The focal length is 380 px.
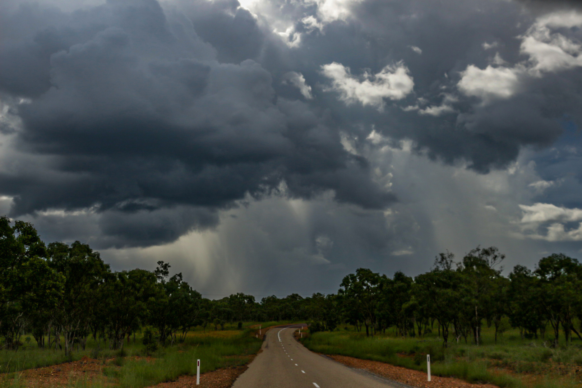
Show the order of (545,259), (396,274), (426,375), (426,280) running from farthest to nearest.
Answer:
(396,274), (545,259), (426,280), (426,375)

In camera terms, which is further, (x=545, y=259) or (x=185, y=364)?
(x=545, y=259)

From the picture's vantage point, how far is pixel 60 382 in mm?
17234

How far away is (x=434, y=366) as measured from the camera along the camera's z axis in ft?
81.7

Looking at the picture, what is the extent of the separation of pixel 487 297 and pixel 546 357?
2406 centimetres

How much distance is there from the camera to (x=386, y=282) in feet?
202

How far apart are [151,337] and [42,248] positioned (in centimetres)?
1911

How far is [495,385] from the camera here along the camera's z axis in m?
18.8

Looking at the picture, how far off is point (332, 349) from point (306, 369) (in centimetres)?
2051

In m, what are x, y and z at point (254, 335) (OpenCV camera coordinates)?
(-7.38, 28.33, 75.38)

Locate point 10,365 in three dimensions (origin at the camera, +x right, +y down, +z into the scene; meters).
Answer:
(-17.95, 10.97, 24.05)

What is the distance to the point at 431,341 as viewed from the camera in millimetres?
39938

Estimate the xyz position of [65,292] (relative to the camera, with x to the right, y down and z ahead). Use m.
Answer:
(-18.76, 8.20, 31.30)

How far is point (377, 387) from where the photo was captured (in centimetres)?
1686

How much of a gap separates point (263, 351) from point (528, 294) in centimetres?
3200

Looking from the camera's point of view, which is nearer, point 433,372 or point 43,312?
point 433,372

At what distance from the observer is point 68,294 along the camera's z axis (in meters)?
31.7

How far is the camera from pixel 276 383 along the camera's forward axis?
18.4 m

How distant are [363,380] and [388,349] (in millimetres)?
17611

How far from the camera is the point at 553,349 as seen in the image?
28.2 metres

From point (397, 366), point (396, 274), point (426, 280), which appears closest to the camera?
point (397, 366)

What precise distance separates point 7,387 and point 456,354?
3025 centimetres

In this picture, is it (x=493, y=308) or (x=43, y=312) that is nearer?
(x=43, y=312)
